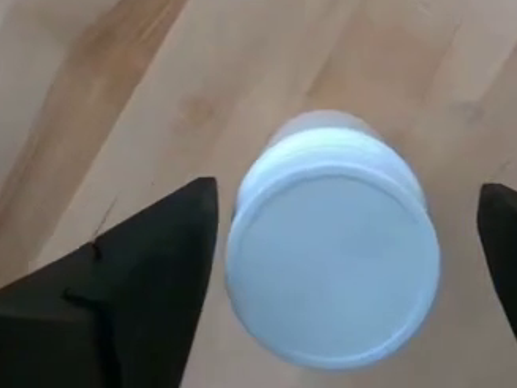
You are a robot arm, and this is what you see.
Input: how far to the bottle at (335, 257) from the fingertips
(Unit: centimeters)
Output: 2.5 centimeters
